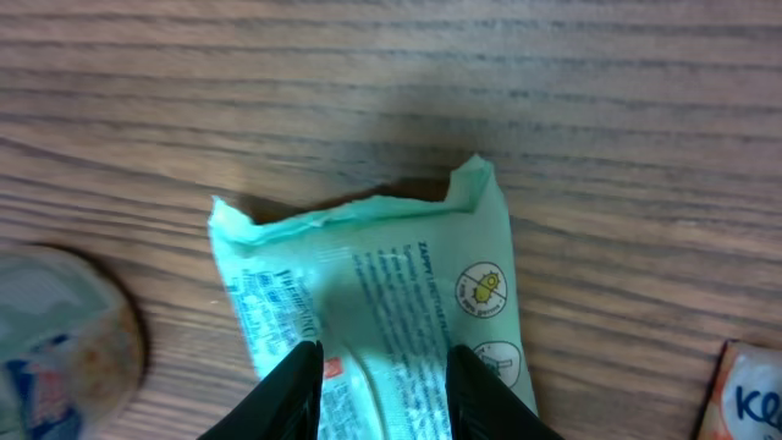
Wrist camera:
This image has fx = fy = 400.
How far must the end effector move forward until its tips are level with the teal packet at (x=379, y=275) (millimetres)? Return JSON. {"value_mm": 11}
